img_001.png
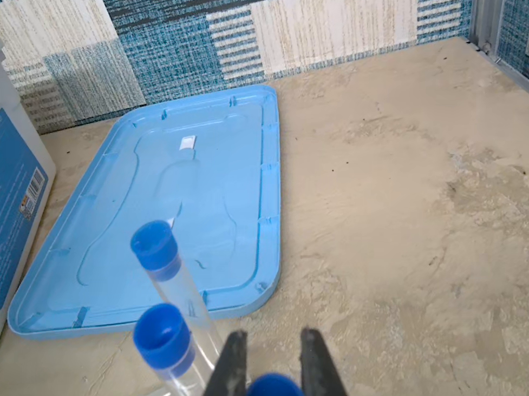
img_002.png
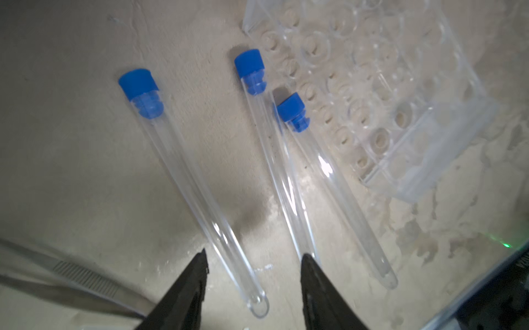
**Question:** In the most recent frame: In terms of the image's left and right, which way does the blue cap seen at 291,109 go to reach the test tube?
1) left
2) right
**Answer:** 1

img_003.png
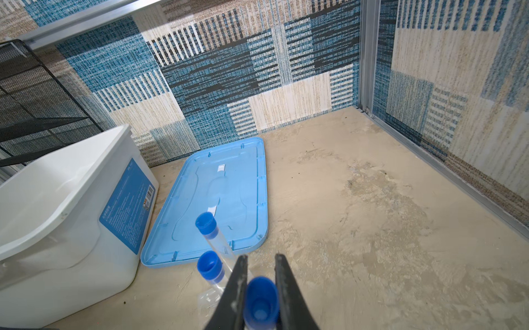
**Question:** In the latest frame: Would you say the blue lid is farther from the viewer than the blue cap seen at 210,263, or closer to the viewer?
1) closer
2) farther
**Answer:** 2

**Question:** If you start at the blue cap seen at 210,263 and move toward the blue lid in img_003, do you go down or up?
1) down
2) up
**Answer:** 2

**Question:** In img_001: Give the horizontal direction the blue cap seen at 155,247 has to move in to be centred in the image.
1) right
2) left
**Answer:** 1

